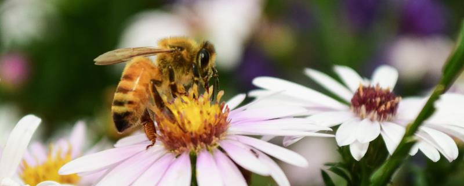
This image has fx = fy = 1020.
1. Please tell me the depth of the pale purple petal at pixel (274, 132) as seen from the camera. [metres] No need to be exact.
approximately 0.09 m
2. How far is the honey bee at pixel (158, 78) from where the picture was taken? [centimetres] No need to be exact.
approximately 11 cm
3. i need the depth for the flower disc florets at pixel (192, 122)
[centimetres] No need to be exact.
approximately 10 cm
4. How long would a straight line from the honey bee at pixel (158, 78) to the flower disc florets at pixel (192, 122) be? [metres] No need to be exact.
approximately 0.01 m
